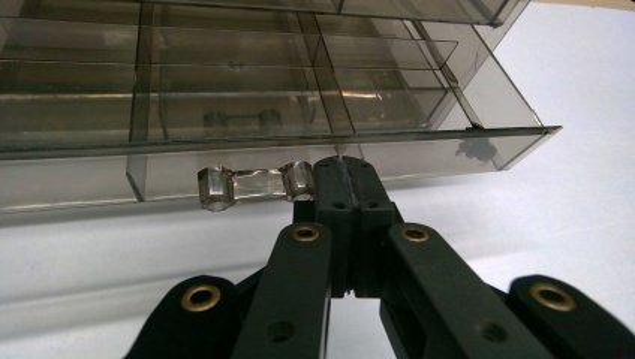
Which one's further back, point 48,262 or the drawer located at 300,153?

point 48,262

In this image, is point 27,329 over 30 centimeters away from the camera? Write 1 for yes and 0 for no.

0

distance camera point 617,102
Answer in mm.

269 millimeters

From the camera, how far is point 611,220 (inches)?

7.6 inches

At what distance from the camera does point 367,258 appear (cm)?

8.1 centimeters

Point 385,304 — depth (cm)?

7.9 centimeters

